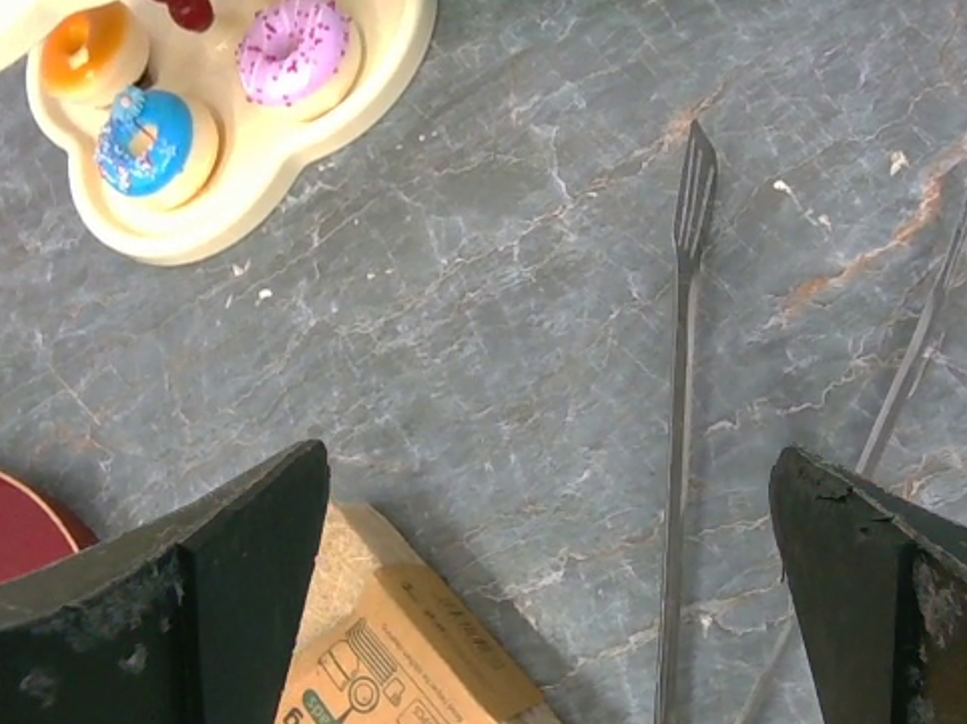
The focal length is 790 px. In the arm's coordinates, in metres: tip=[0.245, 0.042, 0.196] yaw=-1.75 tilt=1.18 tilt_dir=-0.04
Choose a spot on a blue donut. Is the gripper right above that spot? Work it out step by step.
Blue donut: at (151, 139)
Going straight down, the gripper lands at: (699, 529)
Error right in the image: about -0.276 m
Error up in the image: about 0.213 m
Image right, in the arm's axes = (cos(yaw), sin(yaw)) = (cos(-1.75), sin(-1.75)) = (-0.178, -0.984)
Image up, in the arm's axes = (-sin(yaw), cos(yaw)) = (0.984, -0.178)
Move = error right * image right + error up * image up = -0.276 * (-0.178, -0.984) + 0.213 * (0.984, -0.178) = (0.259, 0.234) m
New position = tip + move = (0.245, 0.042) + (0.259, 0.234) = (0.504, 0.276) m
Distance to move = sqrt(0.259^2 + 0.234^2) = 0.349 m
Lined up (within 0.02 m)? 0.349 >= 0.02, so no
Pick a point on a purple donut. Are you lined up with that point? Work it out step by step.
Purple donut: at (293, 47)
Going straight down, the gripper lands at: (699, 529)
Error right in the image: about -0.190 m
Error up in the image: about 0.250 m
Image right, in the arm's axes = (cos(yaw), sin(yaw)) = (cos(-1.75), sin(-1.75)) = (-0.178, -0.984)
Image up, in the arm's axes = (-sin(yaw), cos(yaw)) = (0.984, -0.178)
Move = error right * image right + error up * image up = -0.190 * (-0.178, -0.984) + 0.250 * (0.984, -0.178) = (0.280, 0.142) m
New position = tip + move = (0.245, 0.042) + (0.280, 0.142) = (0.525, 0.184) m
Distance to move = sqrt(0.280^2 + 0.142^2) = 0.314 m
Lined up (within 0.02 m)? 0.314 >= 0.02, so no
